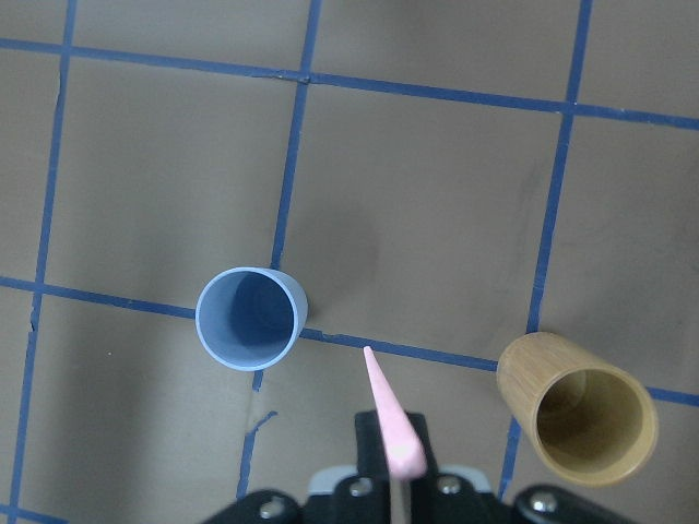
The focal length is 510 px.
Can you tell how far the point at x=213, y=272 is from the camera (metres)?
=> roughly 0.492 m
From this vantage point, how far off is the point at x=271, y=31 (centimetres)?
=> roughly 47.7 cm
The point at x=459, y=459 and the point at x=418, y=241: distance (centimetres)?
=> roughly 20.5 cm
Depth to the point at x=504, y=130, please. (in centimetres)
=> roughly 45.5 cm
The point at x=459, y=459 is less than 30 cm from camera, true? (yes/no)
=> no
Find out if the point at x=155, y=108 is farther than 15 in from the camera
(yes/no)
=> yes
